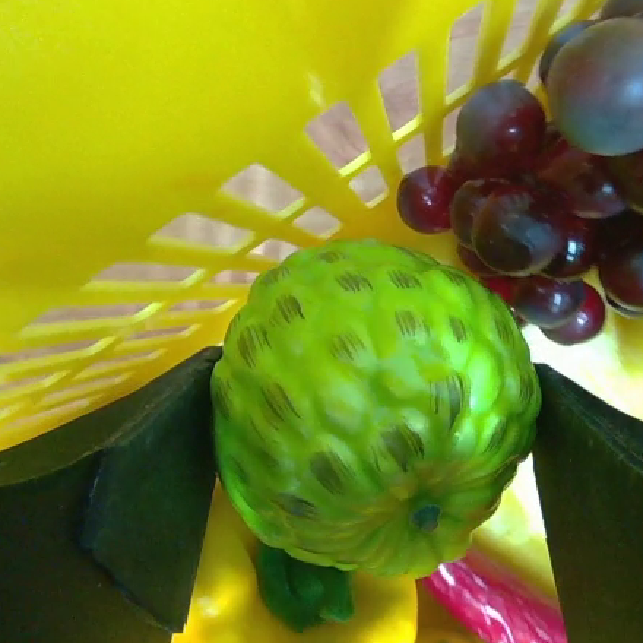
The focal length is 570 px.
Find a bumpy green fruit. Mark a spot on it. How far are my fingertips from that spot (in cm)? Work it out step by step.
Where the fingertips would meet: pixel (378, 370), depth ≈ 14.9 cm
Bumpy green fruit: pixel (373, 396), depth ≈ 9.9 cm
Forward = object depth − fingertip depth = 9.9 − 14.9 = -5.0 cm
Right of the fingertips ≈ -0.1 cm
Down from the fingertips ≈ -0.2 cm
Distance = √(forward² + right² + down²) = √((-5.0)² + (-0.1)² + (-0.2)²) = 5.0 cm
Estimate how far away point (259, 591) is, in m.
0.129
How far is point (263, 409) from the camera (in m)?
0.103
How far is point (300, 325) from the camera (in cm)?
10.6
